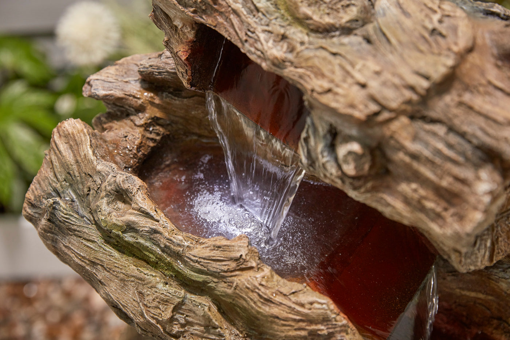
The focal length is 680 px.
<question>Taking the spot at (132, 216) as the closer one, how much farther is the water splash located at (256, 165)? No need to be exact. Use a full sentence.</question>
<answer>The front-to-back separation from the spot at (132, 216) back to the water splash located at (256, 165) is 0.06 metres.</answer>
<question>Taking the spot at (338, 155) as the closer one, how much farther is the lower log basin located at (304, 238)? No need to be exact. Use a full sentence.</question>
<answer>The front-to-back separation from the spot at (338, 155) back to the lower log basin located at (304, 238) is 0.10 metres.</answer>
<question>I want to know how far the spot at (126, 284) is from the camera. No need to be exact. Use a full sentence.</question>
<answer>The z-distance from the camera to the spot at (126, 284) is 0.39 metres.</answer>
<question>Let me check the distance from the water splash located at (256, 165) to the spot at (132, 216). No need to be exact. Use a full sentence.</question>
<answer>The estimated distance from the spot at (132, 216) to the water splash located at (256, 165) is 0.10 metres.</answer>
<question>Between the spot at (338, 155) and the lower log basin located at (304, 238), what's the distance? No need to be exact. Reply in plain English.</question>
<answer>Straight-line distance, the spot at (338, 155) to the lower log basin located at (304, 238): 0.11 metres.</answer>
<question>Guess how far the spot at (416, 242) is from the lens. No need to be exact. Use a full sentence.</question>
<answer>The distance from the camera to the spot at (416, 242) comes out to 0.40 metres.</answer>
